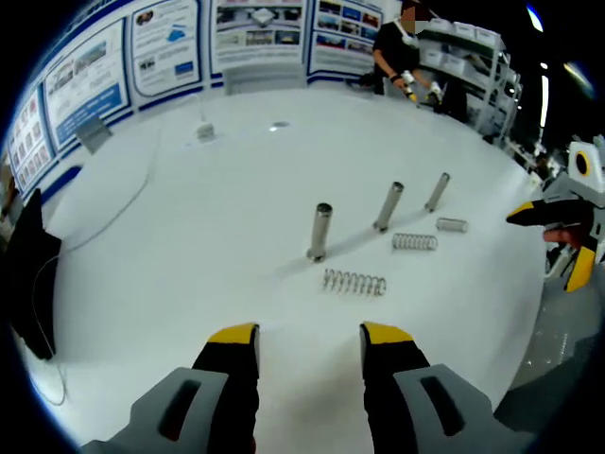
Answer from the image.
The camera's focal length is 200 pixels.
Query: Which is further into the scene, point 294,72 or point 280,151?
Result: point 294,72
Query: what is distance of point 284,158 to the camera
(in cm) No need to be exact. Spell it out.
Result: twenty-nine centimetres
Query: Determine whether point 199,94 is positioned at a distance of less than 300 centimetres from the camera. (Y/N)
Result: Y
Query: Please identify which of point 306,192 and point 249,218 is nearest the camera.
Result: point 249,218
